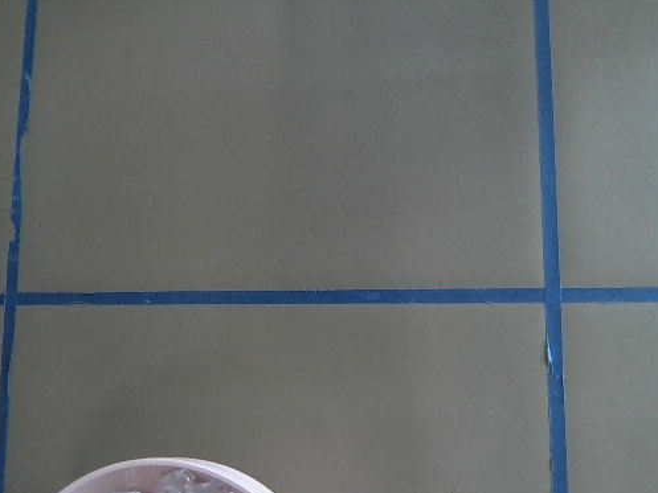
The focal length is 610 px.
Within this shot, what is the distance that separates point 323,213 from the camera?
0.446 metres

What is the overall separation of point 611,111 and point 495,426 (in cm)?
22.9

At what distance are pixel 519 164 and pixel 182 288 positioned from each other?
0.853 feet

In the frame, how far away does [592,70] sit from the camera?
42.6 cm

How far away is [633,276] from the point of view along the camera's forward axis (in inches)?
16.01

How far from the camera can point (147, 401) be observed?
451 millimetres

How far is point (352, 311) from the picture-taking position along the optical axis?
43.4 cm

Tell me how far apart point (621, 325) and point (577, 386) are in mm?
50

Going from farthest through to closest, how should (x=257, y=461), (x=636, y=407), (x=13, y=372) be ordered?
1. (x=13, y=372)
2. (x=257, y=461)
3. (x=636, y=407)

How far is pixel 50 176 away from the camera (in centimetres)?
48.5

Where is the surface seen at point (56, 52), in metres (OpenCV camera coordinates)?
(-0.222, -0.158, 0.498)

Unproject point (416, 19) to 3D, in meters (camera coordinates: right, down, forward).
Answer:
(0.064, -0.168, 0.451)

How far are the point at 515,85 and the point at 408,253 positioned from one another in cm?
14.1

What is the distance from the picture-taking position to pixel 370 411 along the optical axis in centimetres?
42.4

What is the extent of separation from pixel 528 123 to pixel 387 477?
26.4 centimetres

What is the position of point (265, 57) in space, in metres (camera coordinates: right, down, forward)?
(-0.048, -0.144, 0.467)

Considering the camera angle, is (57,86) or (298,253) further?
(57,86)

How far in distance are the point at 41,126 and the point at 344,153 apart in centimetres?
24.8

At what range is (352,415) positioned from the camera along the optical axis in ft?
1.396

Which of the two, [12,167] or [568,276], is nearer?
[568,276]

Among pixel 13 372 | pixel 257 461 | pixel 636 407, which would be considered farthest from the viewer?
pixel 13 372

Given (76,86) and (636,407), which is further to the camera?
(76,86)

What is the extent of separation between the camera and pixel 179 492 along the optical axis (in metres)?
0.396
